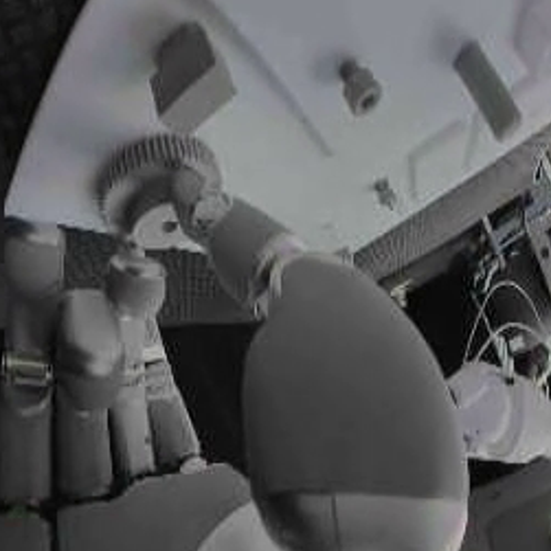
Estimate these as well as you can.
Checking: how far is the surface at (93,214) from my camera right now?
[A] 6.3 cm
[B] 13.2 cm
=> B
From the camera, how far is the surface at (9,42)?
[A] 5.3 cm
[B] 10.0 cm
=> A
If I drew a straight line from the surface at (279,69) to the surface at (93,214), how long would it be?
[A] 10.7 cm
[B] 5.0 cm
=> A
